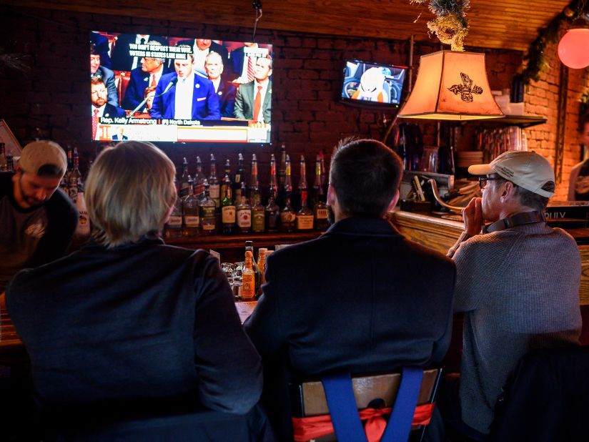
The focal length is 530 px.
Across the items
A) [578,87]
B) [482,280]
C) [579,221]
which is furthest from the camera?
[578,87]

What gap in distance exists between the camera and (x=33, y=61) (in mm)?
3741

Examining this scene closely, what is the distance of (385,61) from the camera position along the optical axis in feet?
15.2

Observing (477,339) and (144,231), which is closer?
(144,231)

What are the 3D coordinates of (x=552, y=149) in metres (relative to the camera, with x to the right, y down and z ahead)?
(2.77, -0.77, 5.60)

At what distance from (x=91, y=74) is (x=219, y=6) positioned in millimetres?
1051

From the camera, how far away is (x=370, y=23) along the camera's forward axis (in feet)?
14.4

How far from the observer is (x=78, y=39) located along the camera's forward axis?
3.80m

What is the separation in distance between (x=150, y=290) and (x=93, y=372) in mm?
239

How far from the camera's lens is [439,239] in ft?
10.2

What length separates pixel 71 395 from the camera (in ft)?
4.23

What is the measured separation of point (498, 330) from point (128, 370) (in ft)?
3.86

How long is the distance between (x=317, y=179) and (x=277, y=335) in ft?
9.34

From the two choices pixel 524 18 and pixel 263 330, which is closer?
pixel 263 330

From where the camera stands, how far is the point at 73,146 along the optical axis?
3.85 meters

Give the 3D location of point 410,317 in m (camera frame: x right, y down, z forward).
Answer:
(0.32, 0.27, 1.44)

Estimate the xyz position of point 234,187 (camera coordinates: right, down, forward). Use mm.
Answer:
(-466, -262, 4084)

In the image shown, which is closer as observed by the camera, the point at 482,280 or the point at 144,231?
the point at 144,231

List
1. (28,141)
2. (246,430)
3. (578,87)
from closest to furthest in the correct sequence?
(246,430)
(28,141)
(578,87)

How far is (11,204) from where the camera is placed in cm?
278

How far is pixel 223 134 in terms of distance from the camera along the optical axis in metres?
4.11

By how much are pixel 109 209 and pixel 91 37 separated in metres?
2.80

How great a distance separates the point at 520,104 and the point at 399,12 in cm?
127
